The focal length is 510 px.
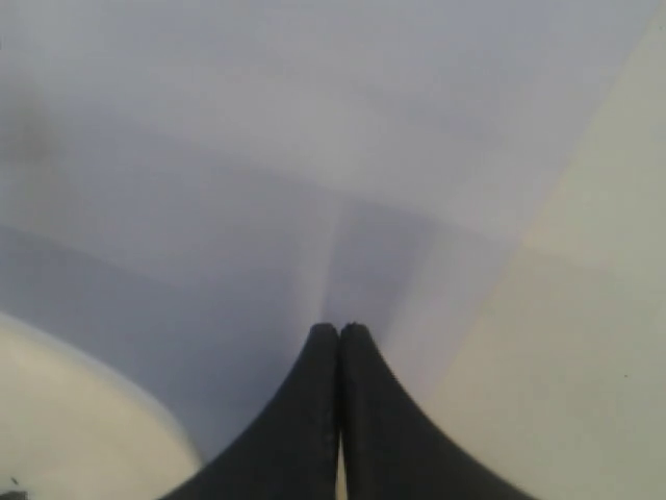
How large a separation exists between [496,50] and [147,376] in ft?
0.416

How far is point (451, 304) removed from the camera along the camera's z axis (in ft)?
0.437

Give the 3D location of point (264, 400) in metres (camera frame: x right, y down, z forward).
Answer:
(-0.016, 0.041, 0.122)

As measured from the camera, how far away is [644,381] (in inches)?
5.43

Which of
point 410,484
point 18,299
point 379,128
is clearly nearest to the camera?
point 410,484

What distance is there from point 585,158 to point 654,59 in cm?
4.1

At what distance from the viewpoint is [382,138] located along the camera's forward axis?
13.8 cm

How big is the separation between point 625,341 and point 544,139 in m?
0.059

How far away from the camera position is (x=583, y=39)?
15.3 cm

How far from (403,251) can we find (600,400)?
65mm

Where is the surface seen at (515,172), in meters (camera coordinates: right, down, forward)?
(0.051, -0.015, 0.143)

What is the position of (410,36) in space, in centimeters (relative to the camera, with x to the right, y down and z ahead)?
(2.2, -5.3, 14.4)

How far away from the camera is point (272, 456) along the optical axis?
0.068m

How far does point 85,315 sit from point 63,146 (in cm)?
4.1

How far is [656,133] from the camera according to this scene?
0.497 ft

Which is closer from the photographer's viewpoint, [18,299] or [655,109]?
[18,299]

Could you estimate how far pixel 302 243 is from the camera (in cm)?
13.0

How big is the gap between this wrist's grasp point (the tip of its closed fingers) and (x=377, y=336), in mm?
14

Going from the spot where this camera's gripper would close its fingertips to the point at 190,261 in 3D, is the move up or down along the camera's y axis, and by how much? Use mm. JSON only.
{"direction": "up", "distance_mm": 23}

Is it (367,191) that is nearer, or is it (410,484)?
(410,484)

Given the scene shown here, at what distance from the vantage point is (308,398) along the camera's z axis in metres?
0.084

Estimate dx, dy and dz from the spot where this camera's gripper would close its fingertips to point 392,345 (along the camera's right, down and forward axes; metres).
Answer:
(0.014, -0.002, 0.009)

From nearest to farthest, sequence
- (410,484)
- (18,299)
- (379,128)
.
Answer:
1. (410,484)
2. (18,299)
3. (379,128)

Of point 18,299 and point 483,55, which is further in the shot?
point 483,55

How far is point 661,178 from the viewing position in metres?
0.149

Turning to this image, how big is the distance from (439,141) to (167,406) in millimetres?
96

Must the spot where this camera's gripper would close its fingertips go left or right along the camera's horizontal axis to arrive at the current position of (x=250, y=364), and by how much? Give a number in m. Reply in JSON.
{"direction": "left", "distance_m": 0.021}
